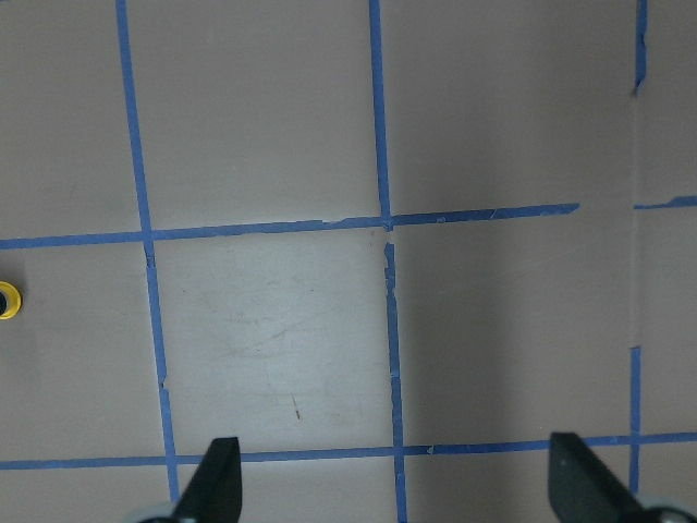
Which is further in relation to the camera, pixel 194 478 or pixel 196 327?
pixel 196 327

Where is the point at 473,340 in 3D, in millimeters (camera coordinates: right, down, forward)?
(123, 77, 508)

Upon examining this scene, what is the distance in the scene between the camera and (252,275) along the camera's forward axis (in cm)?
50.7

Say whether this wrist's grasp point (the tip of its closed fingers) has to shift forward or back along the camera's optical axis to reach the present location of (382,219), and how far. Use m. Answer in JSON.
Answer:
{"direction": "forward", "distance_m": 0.336}

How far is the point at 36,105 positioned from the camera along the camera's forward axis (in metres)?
0.492

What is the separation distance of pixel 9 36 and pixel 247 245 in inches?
11.99

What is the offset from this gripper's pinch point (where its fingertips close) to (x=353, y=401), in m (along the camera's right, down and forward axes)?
(-0.010, 0.085, 0.360)

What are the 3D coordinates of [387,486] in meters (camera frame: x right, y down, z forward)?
(0.038, 0.234, 0.531)

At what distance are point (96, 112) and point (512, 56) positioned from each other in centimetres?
40.2

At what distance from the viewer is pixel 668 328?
501mm

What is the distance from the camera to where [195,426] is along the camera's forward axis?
0.529 metres

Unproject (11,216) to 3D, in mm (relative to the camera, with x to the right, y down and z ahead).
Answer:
(-343, -48, 507)

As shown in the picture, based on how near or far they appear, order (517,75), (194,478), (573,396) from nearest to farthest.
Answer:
(194,478), (517,75), (573,396)

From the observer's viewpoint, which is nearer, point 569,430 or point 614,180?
point 614,180

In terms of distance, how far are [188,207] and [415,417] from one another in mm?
313

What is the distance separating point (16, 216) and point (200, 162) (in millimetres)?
197

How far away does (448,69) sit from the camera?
47.6cm

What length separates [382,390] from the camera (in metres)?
0.518

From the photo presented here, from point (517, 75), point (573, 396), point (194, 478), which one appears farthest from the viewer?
point (573, 396)

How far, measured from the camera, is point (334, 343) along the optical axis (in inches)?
20.21

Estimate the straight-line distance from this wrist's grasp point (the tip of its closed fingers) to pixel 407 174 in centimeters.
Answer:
36.2

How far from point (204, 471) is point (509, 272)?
0.422m

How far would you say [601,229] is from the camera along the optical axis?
0.490 m

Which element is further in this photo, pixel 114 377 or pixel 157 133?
pixel 114 377

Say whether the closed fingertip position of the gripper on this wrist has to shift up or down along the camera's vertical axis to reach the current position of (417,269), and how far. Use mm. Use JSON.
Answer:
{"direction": "up", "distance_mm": 51}

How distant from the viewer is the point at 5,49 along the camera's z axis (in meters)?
0.486

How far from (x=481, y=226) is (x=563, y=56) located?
0.174 m
